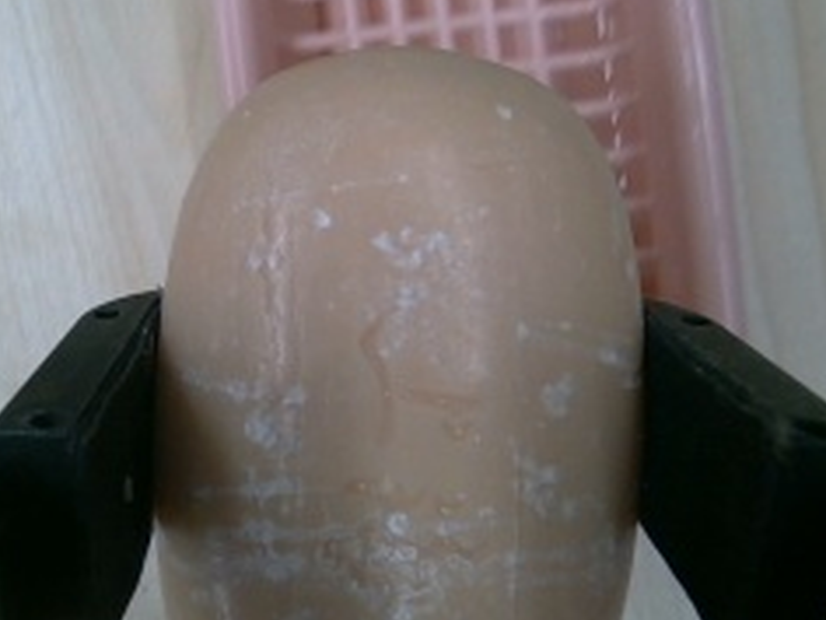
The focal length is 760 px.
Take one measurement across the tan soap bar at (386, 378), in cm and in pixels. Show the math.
Physical size ~ 4.9 cm
Edges: (162, 378), (638, 378)
Size in pixels = 638 - 162 = 476 px
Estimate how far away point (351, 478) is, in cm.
6.9
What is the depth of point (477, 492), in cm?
6.8
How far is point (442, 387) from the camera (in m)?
0.069
